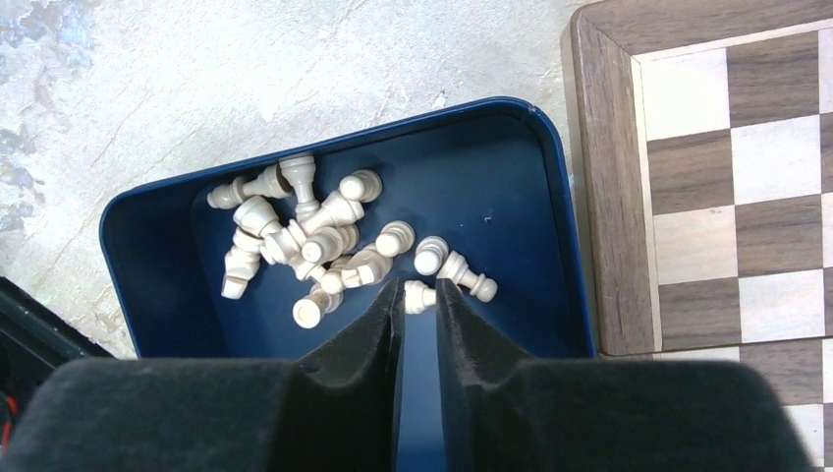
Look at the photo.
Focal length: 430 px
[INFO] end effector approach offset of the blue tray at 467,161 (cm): 7.2
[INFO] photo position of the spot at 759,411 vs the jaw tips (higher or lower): lower
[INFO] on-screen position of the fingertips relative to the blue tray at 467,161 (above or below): below
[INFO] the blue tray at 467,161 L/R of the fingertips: right
